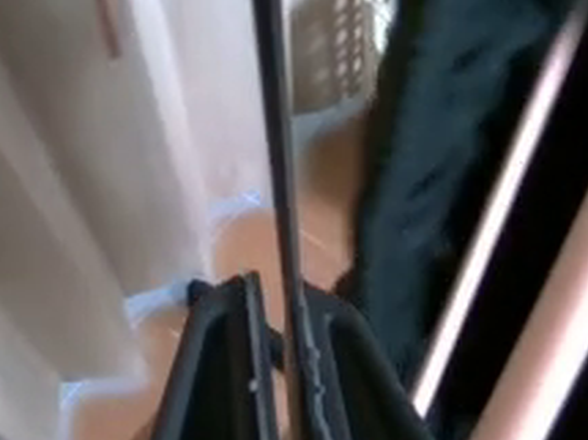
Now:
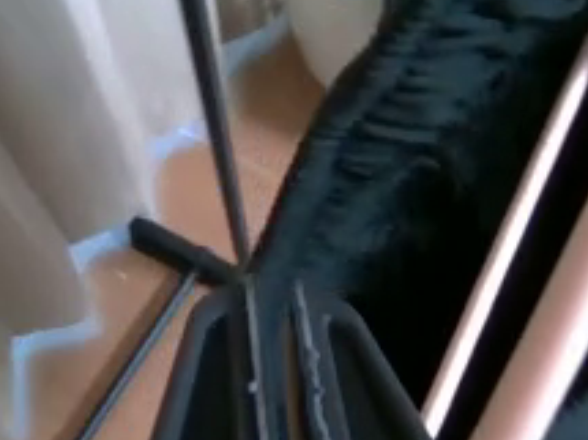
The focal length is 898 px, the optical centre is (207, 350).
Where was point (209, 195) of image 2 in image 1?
[268, 264]
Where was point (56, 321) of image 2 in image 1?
[105, 370]
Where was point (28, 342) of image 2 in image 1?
[76, 390]
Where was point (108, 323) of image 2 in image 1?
[156, 378]
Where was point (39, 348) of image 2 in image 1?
[86, 396]
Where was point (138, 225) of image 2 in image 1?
[195, 286]
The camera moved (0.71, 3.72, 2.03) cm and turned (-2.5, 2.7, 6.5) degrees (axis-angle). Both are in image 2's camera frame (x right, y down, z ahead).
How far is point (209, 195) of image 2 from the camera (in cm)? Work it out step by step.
Match in image 1: (268, 264)
Lens distortion: small
Corrected for the turn = (268, 264) rotated by (2.5, -2.7, -6.5) degrees = (214, 221)
Shift in y = 221 − 195 = 26 px
Pixels from centre = 221 − 350 = -129 px
Depth = (focal length × move down − pixels from centre × move ahead) ÷ shift = (898 × 3.72 − (-129) × 2.03) ÷ 26 = (3340.56 − (-261.87)) ÷ 26 = 3602.43 ÷ 26 = 138.6 cm
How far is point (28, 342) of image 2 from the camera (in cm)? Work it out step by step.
Match in image 1: (76, 390)
Lens distortion: small
Corrected for the turn = (76, 390) rotated by (2.5, -2.7, -6.5) degrees = (36, 368)
Shift in y = 368 − 342 = 26 px
Pixels from centre = 368 − 350 = 18 px
Depth = (focal length × move down − pixels from centre × move ahead) ÷ shift = (898 × 3.72 − 18 × 2.03) ÷ 26 = (3340.56 − 36.54) ÷ 26 = 3304.02 ÷ 26 = 127.1 cm
